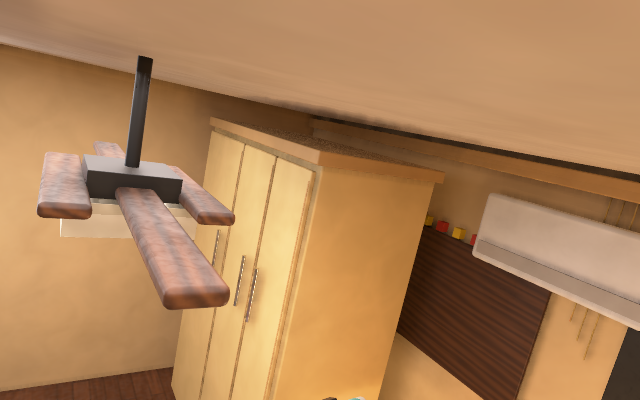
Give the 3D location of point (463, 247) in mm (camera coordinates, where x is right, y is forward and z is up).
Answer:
(991, 2838, -328)

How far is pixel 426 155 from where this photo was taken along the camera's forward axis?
3251 millimetres

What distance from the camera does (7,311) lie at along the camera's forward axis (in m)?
3.568

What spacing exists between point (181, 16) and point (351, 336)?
8.146 feet

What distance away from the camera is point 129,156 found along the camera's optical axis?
1285 mm

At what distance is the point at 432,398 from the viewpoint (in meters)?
3.025

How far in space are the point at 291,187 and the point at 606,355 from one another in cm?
188.9

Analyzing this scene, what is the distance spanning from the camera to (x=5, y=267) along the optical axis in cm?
347.4

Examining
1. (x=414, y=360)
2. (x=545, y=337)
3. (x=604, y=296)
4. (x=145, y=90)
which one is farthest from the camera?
(x=414, y=360)

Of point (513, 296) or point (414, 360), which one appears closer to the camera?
point (513, 296)

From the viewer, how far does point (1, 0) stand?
667 mm

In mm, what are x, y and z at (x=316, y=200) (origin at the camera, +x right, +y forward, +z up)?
(-19, 2247, -3)

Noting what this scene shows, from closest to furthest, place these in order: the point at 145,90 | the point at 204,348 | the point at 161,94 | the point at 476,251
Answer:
the point at 145,90
the point at 476,251
the point at 204,348
the point at 161,94

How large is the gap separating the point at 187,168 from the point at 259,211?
1641mm

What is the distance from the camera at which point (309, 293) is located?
2392 mm

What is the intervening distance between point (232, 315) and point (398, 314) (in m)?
1.187

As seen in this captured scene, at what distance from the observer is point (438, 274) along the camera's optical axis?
9.839 feet

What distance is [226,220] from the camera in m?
1.150

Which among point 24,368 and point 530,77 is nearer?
point 530,77

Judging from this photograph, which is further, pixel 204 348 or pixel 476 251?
pixel 204 348

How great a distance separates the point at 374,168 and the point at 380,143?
1403 millimetres

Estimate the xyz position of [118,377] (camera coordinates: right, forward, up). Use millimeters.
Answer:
(-2057, 4196, -1812)

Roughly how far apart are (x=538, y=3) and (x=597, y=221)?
238.0 centimetres
